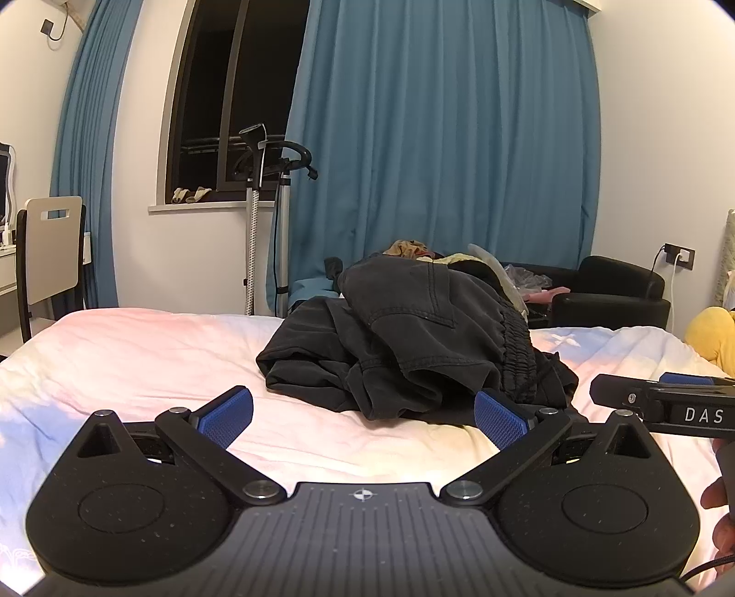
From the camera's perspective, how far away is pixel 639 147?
3.903 ft

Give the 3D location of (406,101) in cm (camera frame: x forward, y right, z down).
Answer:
(137.6, 19.2, -94.8)

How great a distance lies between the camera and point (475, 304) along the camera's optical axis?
43.8 centimetres

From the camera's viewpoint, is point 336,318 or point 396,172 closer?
point 336,318

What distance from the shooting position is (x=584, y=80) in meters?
1.356

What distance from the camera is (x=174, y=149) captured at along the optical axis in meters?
1.441

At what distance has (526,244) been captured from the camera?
164.3 centimetres

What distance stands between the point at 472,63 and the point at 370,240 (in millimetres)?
1050

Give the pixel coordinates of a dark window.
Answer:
(229, 101)

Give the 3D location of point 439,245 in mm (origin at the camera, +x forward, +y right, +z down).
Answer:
(1597, 358, -293)

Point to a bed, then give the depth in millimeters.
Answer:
(138, 357), 412 millimeters

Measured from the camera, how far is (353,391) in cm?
38.2

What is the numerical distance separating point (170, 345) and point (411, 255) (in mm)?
1105

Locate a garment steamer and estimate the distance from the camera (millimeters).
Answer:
[253,199], 1155 millimeters

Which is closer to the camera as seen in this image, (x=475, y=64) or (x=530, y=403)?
(x=530, y=403)

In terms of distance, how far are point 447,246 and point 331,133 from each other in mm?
756

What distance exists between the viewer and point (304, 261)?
1.527 meters

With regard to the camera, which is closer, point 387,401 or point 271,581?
point 271,581

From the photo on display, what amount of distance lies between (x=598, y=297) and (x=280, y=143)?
1.245 m

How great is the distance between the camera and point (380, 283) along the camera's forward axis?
0.438 metres
